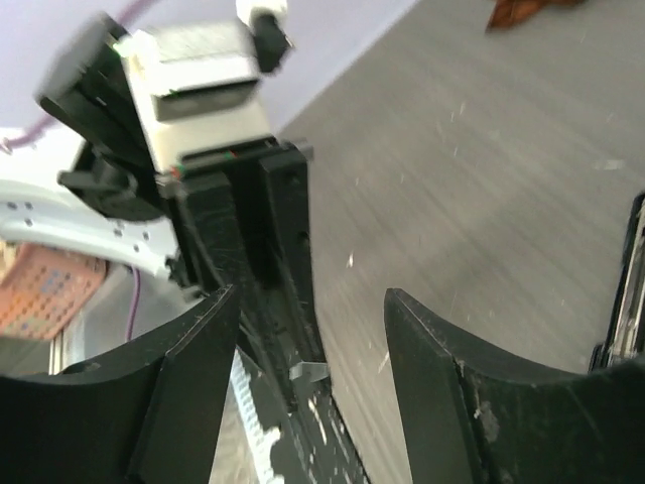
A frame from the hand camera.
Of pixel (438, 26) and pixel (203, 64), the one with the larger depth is pixel (438, 26).
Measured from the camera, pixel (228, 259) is 18.7 cm away.
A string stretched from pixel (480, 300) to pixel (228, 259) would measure 30.4 cm.
